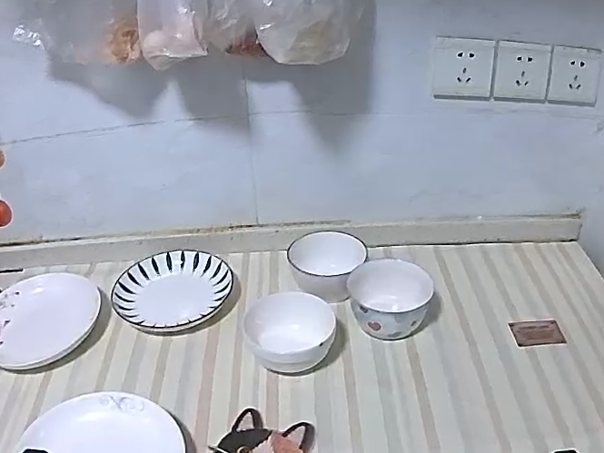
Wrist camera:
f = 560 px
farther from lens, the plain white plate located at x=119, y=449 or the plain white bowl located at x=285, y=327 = the plain white bowl
